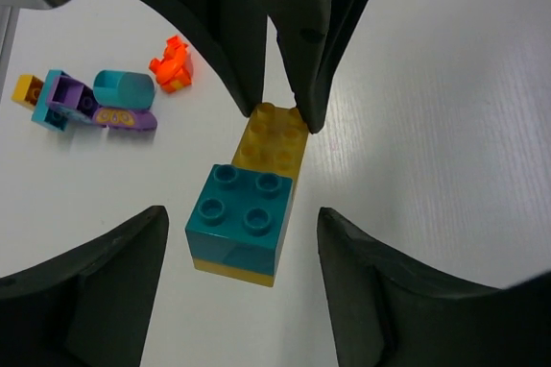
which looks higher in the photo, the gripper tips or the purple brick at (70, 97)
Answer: The purple brick at (70, 97)
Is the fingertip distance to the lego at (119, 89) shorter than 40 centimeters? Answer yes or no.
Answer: Yes
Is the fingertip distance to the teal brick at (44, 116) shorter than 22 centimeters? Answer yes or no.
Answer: No
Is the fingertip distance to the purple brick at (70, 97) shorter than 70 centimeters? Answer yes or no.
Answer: Yes
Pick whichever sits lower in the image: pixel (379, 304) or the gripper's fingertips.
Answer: Pixel (379, 304)
